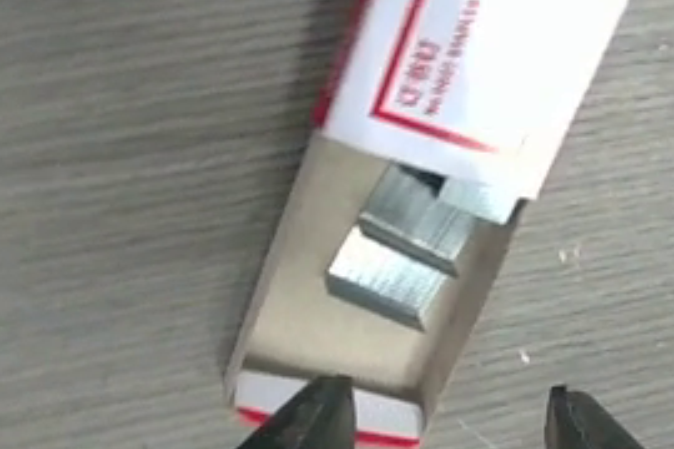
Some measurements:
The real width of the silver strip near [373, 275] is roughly 12 mm.
